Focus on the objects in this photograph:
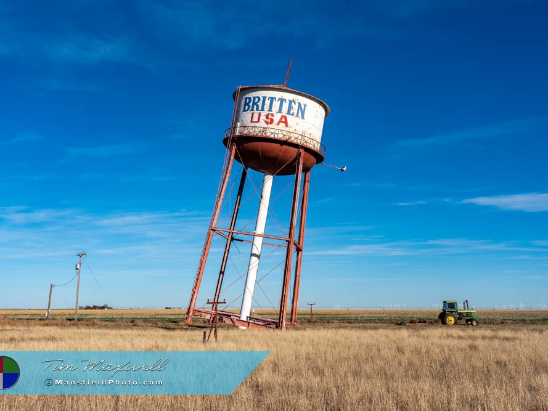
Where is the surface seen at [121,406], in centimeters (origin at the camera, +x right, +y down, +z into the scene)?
(-269, 356, 787)

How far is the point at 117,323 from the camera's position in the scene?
1520 inches

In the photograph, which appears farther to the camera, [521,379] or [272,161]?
[272,161]

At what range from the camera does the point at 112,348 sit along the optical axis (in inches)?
597

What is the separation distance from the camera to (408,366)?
1260cm

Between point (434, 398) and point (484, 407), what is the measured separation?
36.9 inches

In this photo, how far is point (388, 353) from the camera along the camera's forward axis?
14.9 metres

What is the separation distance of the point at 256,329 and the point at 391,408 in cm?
1873

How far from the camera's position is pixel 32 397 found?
8.44 m

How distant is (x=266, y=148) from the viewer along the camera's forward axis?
26.4 meters

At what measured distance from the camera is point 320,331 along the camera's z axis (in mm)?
26118

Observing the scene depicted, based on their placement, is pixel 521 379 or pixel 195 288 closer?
pixel 521 379

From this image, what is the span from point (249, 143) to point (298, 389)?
18.6m

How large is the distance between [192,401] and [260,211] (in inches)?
778

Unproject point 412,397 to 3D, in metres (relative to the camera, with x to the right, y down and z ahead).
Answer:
(2.68, 3.70, 8.62)

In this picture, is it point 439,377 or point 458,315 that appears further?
point 458,315

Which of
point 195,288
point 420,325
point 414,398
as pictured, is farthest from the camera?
point 420,325

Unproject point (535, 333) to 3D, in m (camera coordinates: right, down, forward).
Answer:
(15.12, 7.35, 25.79)

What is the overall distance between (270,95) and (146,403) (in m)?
21.3

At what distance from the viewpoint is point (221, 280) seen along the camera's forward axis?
2765cm

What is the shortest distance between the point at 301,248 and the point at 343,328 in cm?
897

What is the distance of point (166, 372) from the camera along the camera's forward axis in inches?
433

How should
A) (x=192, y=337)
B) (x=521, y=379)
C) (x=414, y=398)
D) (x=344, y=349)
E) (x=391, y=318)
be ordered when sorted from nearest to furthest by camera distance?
1. (x=414, y=398)
2. (x=521, y=379)
3. (x=344, y=349)
4. (x=192, y=337)
5. (x=391, y=318)
